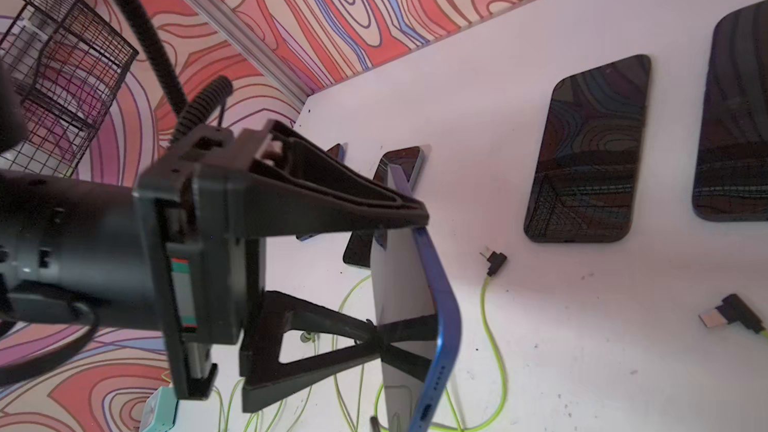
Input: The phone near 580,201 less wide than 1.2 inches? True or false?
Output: false
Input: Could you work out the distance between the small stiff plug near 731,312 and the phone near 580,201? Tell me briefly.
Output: Roughly 4.3 inches.
